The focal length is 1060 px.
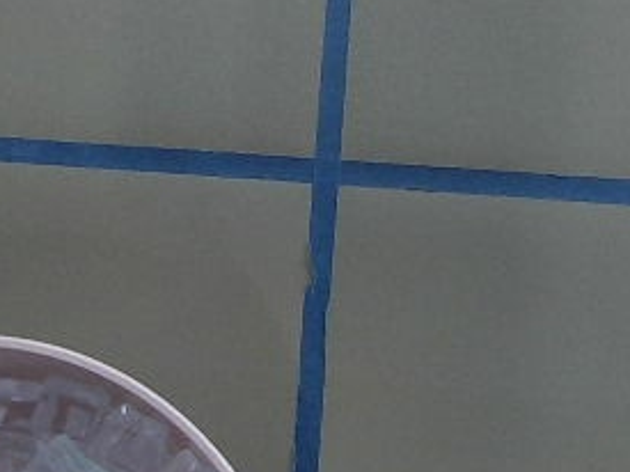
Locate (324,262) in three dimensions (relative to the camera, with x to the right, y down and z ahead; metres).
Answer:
(0.003, 0.010, 0.419)

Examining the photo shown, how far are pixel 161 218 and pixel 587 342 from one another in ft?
0.56

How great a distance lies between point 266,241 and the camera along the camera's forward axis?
41.9 centimetres

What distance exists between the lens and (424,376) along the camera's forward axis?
0.42 meters

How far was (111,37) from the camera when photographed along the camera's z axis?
425 millimetres

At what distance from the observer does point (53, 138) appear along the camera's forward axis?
1.380 ft

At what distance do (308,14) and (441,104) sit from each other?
6.5 centimetres

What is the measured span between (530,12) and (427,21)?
0.135 feet

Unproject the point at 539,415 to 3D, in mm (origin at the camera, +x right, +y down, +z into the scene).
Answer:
(85, 68, 417)

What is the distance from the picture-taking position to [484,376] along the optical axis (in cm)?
41.7

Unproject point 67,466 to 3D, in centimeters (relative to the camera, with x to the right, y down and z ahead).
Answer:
(-8.2, 7.6, 35.3)

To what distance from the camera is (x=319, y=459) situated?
41.3 centimetres

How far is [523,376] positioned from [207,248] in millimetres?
131

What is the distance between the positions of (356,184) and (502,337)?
8.1 centimetres

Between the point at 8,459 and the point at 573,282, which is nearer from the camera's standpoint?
the point at 8,459

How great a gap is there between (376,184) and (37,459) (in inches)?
6.51

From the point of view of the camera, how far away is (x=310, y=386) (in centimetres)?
41.5

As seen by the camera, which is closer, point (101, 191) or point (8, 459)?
point (8, 459)

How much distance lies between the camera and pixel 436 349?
1.370 feet

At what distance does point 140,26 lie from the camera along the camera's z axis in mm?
425
